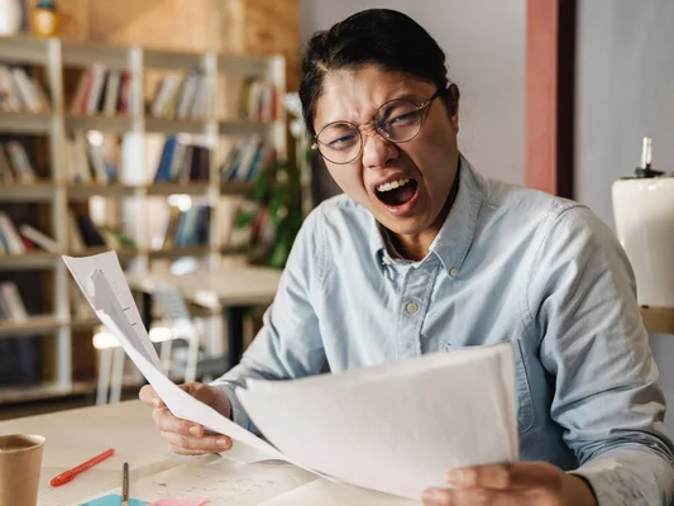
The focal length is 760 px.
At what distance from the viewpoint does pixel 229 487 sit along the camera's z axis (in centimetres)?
100

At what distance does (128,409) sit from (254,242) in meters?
3.42

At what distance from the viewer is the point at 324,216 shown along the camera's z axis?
1381 millimetres

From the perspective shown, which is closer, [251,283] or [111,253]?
[111,253]

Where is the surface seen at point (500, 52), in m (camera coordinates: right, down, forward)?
(0.67, -0.82, 3.11)

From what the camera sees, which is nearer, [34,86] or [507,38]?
[507,38]

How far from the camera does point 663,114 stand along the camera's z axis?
1852 millimetres

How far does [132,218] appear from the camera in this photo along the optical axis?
5.77 meters

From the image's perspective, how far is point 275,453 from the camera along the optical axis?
2.78 feet

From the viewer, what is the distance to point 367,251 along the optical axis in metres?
1.29

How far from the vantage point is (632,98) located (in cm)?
195

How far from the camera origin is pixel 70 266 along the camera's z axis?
972 millimetres

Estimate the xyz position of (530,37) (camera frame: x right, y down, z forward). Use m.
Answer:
(0.56, -0.62, 2.18)

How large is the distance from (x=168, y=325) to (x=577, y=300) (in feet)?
13.2

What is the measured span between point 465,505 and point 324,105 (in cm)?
64

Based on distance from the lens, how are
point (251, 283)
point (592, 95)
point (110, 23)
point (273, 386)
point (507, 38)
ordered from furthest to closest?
point (110, 23), point (251, 283), point (507, 38), point (592, 95), point (273, 386)

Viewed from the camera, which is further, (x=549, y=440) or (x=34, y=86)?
(x=34, y=86)

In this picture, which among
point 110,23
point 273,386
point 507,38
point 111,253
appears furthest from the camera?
point 110,23

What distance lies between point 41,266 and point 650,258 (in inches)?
156

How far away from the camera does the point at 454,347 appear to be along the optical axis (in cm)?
117

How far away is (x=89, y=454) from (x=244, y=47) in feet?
14.1

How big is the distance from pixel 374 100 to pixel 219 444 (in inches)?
21.1

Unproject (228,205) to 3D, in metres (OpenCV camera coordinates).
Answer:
(-0.73, -0.32, 5.10)
